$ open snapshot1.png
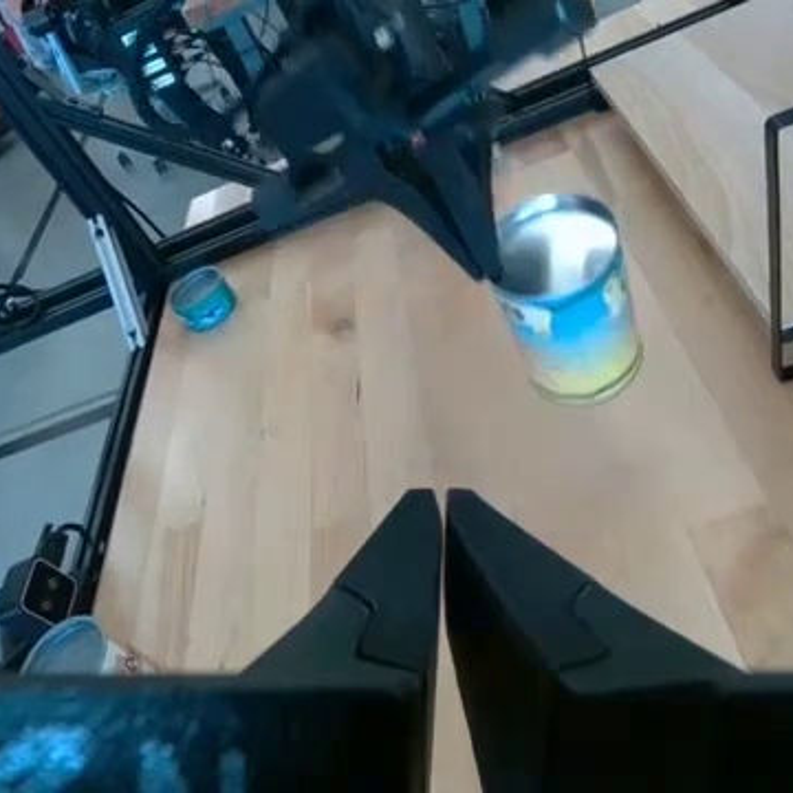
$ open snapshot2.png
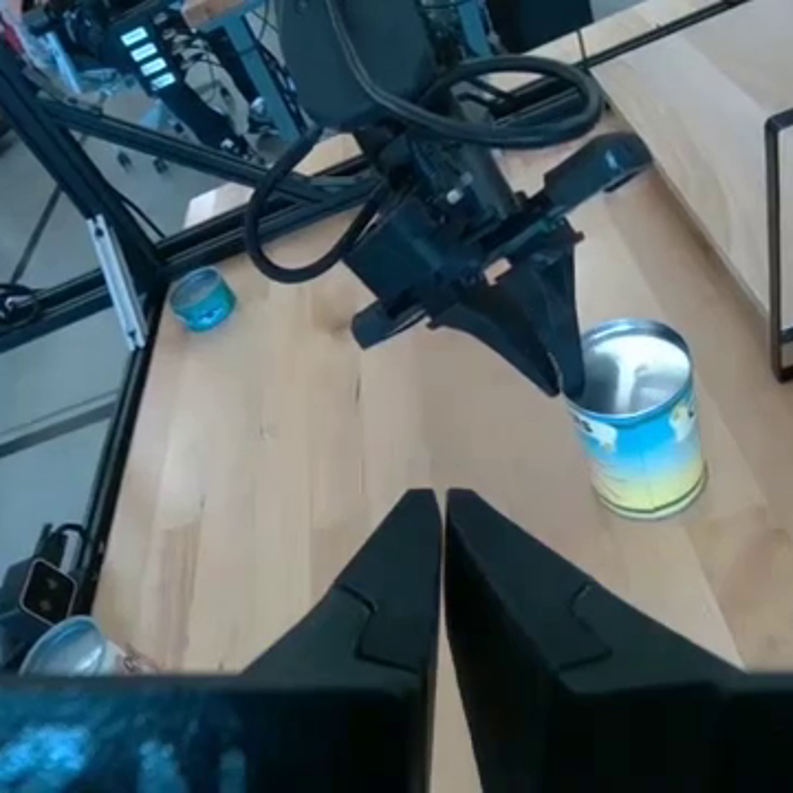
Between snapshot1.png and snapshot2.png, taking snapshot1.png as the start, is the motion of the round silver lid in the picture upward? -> no
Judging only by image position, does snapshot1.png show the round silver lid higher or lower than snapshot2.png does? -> higher
